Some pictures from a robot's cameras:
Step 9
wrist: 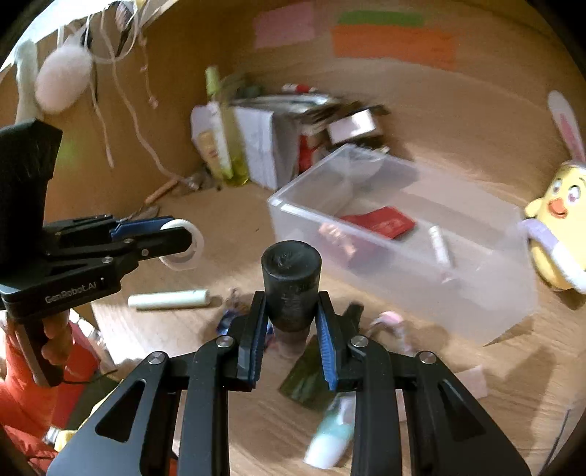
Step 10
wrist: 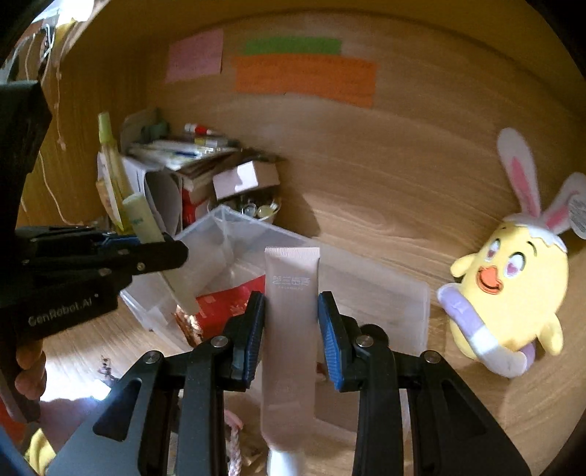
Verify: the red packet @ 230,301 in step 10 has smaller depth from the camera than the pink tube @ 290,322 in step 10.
no
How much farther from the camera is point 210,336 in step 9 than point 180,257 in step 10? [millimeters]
57 mm
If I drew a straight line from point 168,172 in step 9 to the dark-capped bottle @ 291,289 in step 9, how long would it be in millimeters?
443 mm
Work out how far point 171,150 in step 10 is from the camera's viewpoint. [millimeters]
272 mm
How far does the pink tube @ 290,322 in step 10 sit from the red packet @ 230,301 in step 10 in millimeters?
137 mm
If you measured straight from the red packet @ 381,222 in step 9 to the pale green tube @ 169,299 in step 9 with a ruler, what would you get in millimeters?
264 mm
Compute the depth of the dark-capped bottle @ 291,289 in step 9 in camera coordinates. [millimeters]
92 mm
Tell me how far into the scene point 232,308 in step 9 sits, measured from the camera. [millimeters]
215 mm
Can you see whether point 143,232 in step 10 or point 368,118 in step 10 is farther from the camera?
point 368,118 in step 10
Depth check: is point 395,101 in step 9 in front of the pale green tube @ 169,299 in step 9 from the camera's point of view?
no
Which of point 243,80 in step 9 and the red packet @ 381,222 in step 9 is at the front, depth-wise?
the red packet @ 381,222 in step 9
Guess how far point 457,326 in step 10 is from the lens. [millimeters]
189 mm
